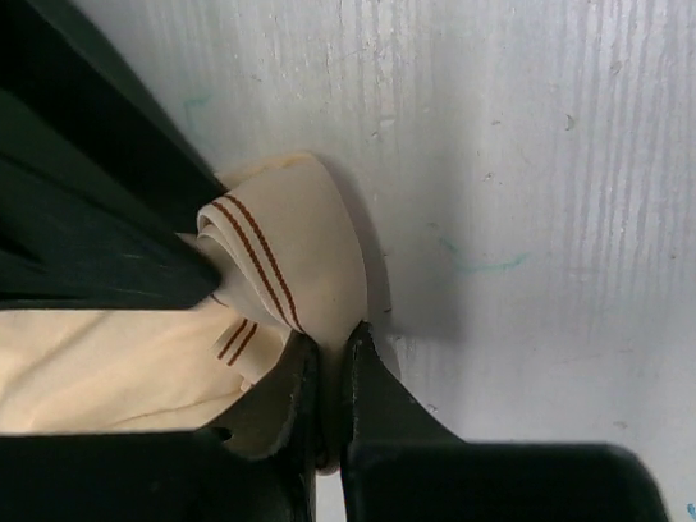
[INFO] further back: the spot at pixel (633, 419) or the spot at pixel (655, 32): spot at pixel (633, 419)
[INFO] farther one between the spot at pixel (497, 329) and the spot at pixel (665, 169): spot at pixel (497, 329)
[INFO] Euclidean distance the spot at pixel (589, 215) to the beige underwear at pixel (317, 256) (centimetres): 7.2
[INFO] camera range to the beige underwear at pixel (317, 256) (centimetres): 13.3
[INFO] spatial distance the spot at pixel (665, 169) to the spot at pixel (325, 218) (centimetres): 8.7
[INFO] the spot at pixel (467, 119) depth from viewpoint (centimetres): 12.5
